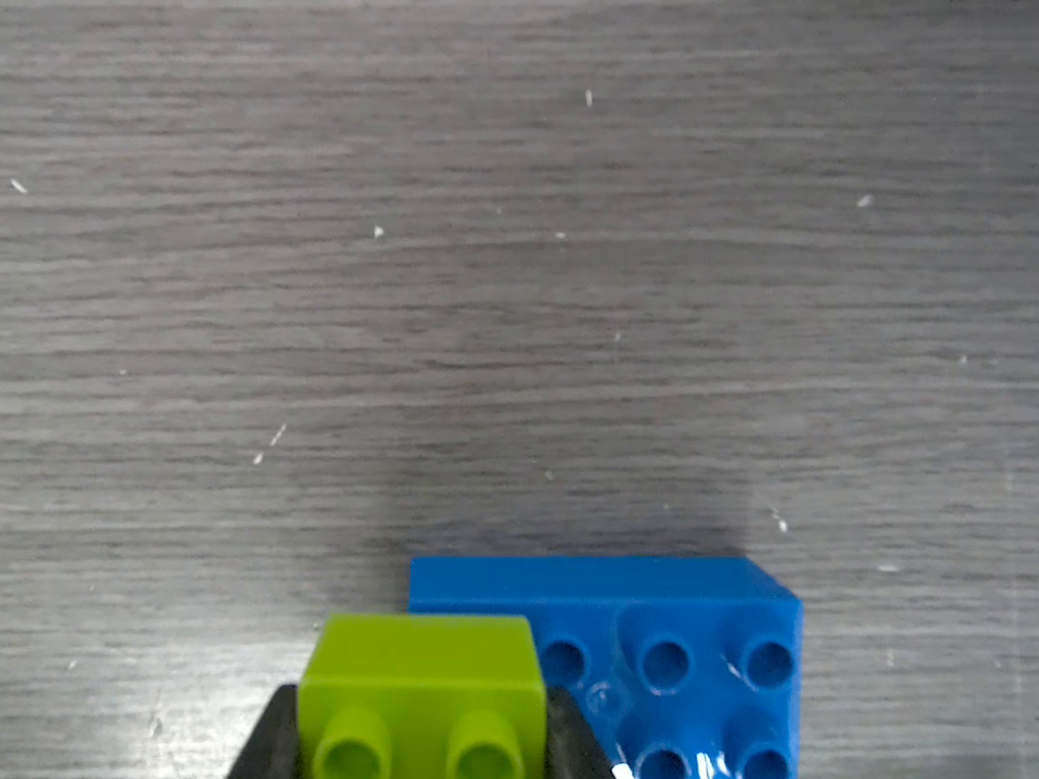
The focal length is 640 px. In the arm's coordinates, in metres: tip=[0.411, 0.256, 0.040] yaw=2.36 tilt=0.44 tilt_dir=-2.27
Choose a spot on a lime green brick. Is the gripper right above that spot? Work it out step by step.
Lime green brick: pixel (424, 698)
Going straight down, the gripper lands at: (446, 718)
Offset right in the picture ≈ -0.002 m
Offset up in the picture ≈ 0.012 m
Picture right, in the arm's axes = (cos(yaw), sin(yaw)) = (cos(2.36), sin(2.36)) = (-0.710, 0.704)
Picture up, in the arm's axes = (-sin(yaw), cos(yaw)) = (-0.704, -0.710)
Move = offset right · picture right + offset up · picture up = -0.002 · (-0.710, 0.704) + 0.012 · (-0.704, -0.710) = (-0.007, -0.010) m
Target = tip + move = (0.411, 0.256) + (-0.007, -0.010) = (0.404, 0.246) m
Distance to move = √((-0.007)² + (-0.010)²) = 0.012 m
Lined up (within 0.02 m)? 0.012 < 0.02, so yes
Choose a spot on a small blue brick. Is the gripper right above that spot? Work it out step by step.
Small blue brick: pixel (671, 639)
Going straight down, the gripper lands at: (446, 718)
Offset right in the picture ≈ 0.035 m
Offset up in the picture ≈ 0.009 m
Picture right, in the arm's axes = (cos(yaw), sin(yaw)) = (cos(2.36), sin(2.36)) = (-0.710, 0.704)
Picture up, in the arm's axes = (-sin(yaw), cos(yaw)) = (-0.704, -0.710)
Move = offset right · picture right + offset up · picture up = 0.035 · (-0.710, 0.704) + 0.009 · (-0.704, -0.710) = (-0.031, 0.018) m
Target = tip + move = (0.411, 0.256) + (-0.031, 0.018) = (0.380, 0.274) m
Distance to move = √((-0.031)² + 0.018²) = 0.036 m
Lined up (within 0.02 m)? 0.036 ≥ 0.02, so no
